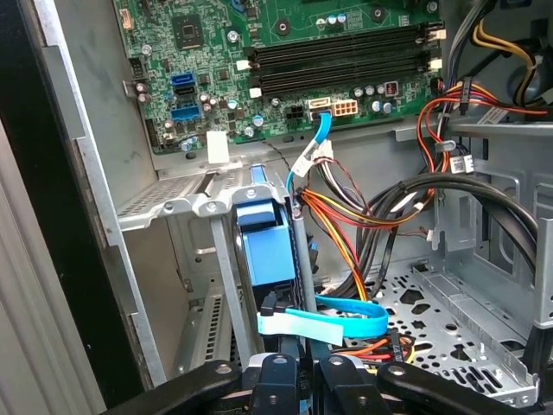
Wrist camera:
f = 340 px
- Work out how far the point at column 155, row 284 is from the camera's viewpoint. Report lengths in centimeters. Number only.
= 24.0
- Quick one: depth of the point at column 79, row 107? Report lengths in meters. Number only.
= 0.127
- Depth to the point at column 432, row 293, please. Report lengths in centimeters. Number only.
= 29.7
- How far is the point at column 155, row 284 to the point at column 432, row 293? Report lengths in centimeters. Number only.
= 22.9
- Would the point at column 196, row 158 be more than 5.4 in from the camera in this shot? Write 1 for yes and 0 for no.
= 1
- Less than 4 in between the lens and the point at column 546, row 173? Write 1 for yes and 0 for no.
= 0
